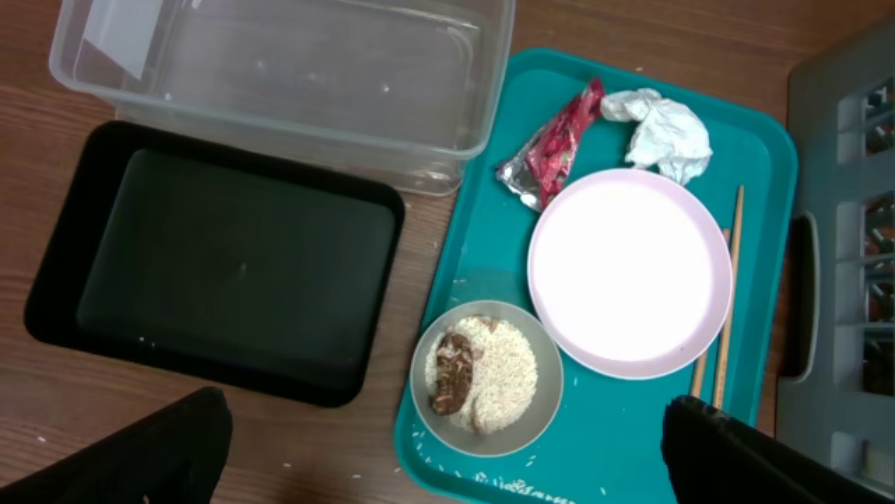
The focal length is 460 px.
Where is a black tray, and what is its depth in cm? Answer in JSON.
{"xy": [224, 259], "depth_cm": 39.7}
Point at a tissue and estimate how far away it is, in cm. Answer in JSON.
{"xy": [666, 133], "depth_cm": 39.8}
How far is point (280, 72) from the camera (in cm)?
42.4
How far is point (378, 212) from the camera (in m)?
0.411
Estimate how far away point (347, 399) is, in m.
0.367
